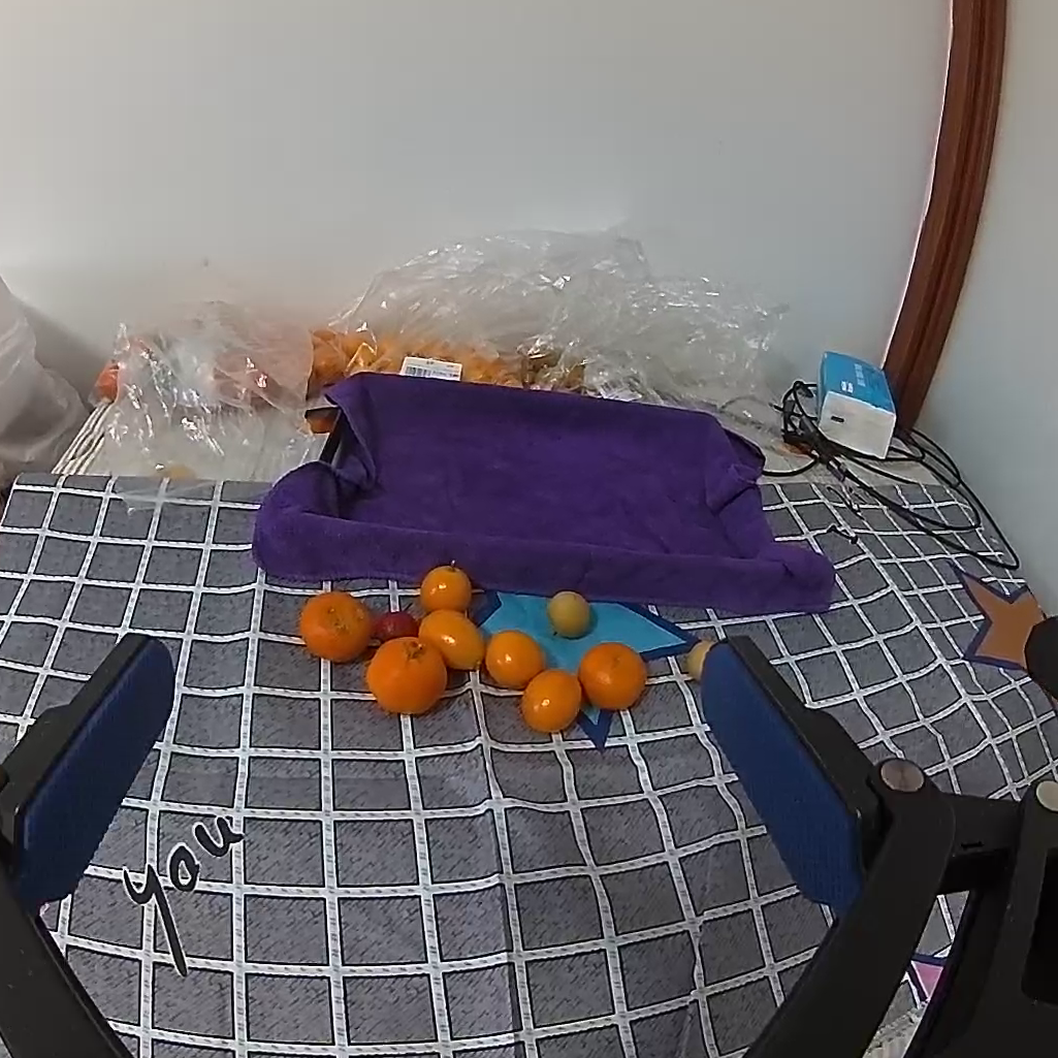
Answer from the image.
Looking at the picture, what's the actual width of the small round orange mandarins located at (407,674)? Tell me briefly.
1.7 inches
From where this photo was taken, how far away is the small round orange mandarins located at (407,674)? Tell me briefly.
12.2 inches, roughly.
